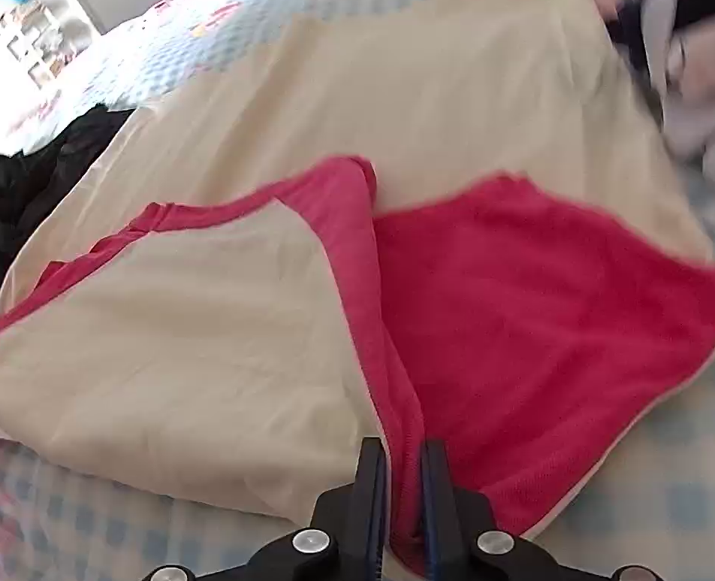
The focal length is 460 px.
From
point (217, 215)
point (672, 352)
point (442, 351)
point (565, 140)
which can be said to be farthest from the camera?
point (217, 215)

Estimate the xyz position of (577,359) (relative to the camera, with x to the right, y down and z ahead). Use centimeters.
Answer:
(7.2, 2.2, 13.8)

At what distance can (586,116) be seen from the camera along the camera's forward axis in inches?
8.83

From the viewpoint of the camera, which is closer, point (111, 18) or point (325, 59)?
point (325, 59)

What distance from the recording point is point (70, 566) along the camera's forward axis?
0.188 metres

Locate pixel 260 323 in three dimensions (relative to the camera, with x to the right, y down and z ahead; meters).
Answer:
(-0.043, 0.014, 0.205)

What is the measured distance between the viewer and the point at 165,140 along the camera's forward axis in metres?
0.441

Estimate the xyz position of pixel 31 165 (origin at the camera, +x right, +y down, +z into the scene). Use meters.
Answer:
(-0.543, -0.219, 0.610)

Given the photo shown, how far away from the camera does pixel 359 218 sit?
0.216m

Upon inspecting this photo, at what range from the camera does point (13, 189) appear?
0.568m

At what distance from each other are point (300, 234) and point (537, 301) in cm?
12.1

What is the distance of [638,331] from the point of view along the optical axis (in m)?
0.138

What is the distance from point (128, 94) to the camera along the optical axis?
665mm

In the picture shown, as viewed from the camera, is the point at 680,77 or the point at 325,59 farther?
the point at 325,59

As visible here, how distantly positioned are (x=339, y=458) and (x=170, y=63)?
2.406 ft

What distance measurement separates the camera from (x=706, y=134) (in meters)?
0.155

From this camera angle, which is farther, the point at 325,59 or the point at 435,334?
the point at 325,59

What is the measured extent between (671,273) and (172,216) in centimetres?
30.3

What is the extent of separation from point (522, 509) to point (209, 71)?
593mm

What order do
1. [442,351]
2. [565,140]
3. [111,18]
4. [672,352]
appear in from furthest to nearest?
[111,18]
[565,140]
[442,351]
[672,352]

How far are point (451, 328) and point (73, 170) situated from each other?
1.991 ft

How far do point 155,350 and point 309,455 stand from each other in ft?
0.382

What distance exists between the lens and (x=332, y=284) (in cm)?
19.7
